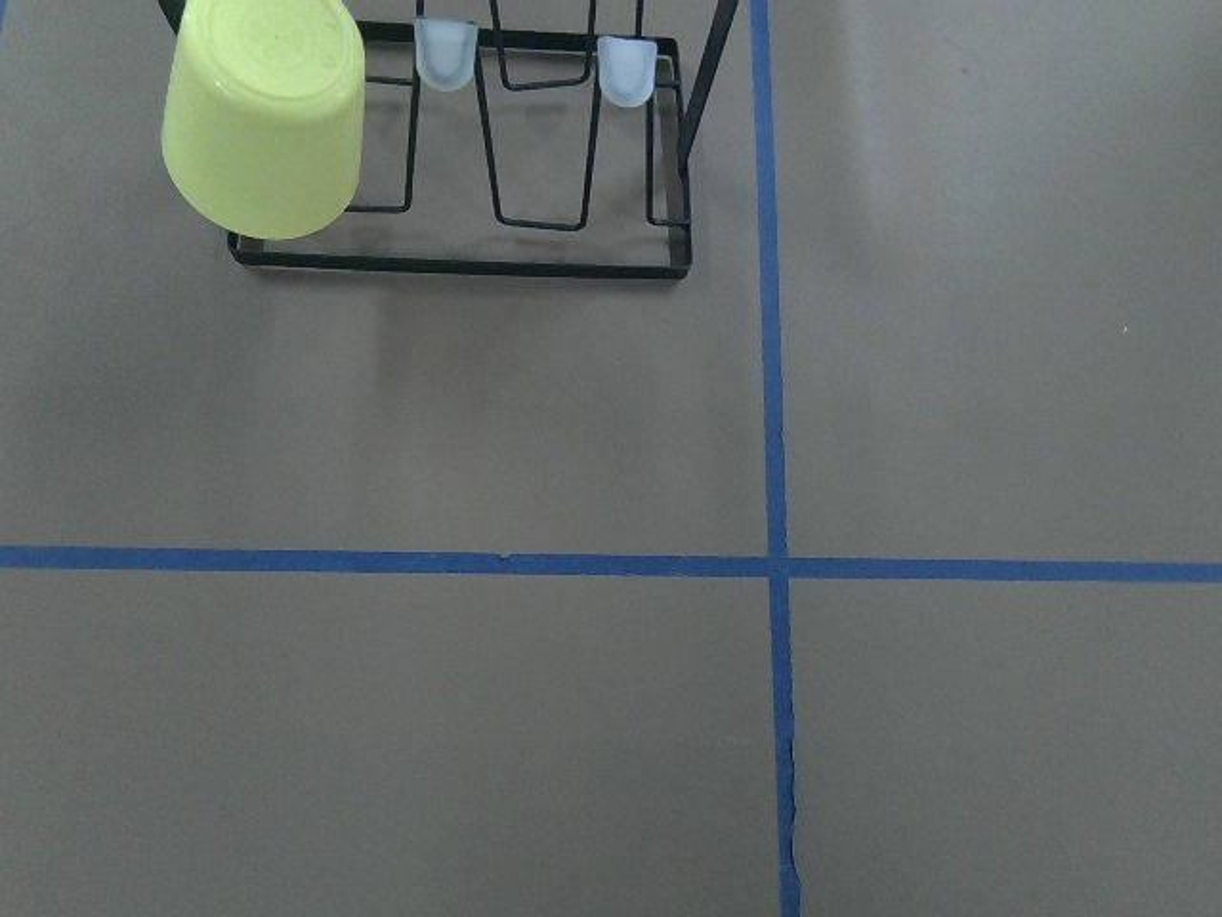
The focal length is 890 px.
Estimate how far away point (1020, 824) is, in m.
0.424
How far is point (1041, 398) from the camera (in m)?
0.470
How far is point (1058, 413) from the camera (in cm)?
46.9
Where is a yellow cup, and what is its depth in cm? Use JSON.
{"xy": [264, 100], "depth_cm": 28.5}
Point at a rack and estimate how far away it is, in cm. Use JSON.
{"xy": [673, 125], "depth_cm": 47.9}
